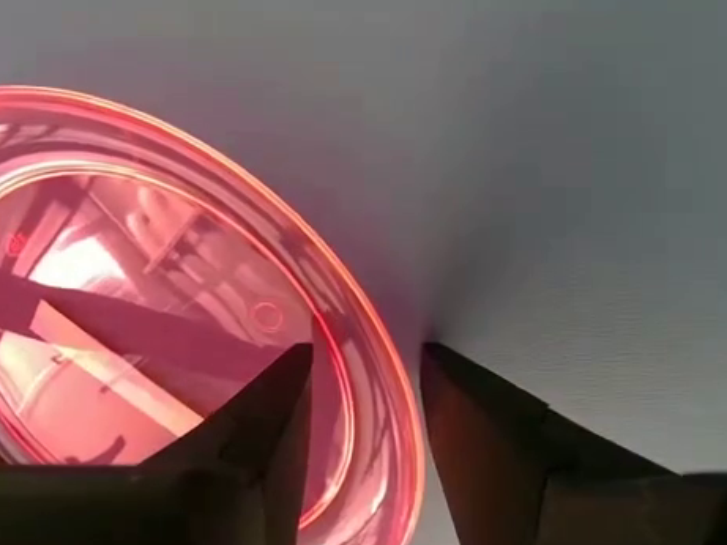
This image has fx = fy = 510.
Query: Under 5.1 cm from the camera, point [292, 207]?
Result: No
